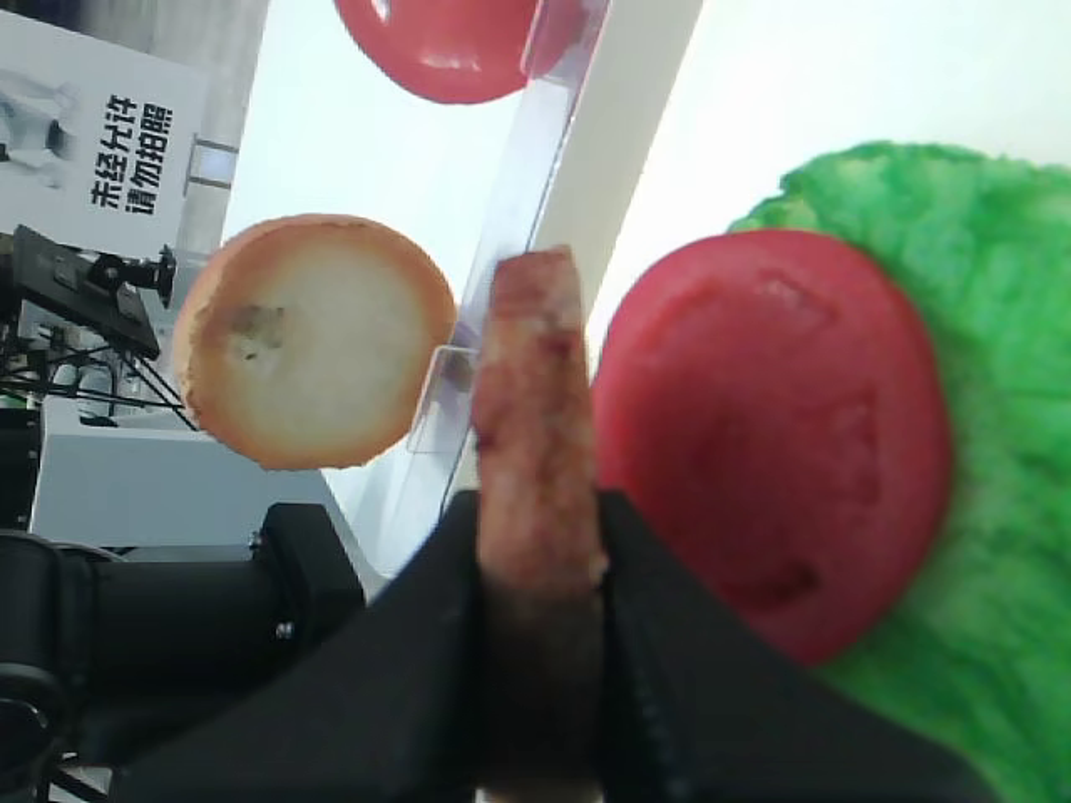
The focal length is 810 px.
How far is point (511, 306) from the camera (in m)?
0.11
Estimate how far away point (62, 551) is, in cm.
41.8
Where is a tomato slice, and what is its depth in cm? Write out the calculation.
Pixel: (772, 419)
Edges: (640, 279), (924, 554)
Size in the image = sqrt((924 - 640)^2 + (554 - 279)^2) = 395 px
Real size ≈ 7.8 cm
Depth = focal length * real size / size in the image = 810 * 7.8 / 395 = 16.0 cm
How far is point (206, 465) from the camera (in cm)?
92.9
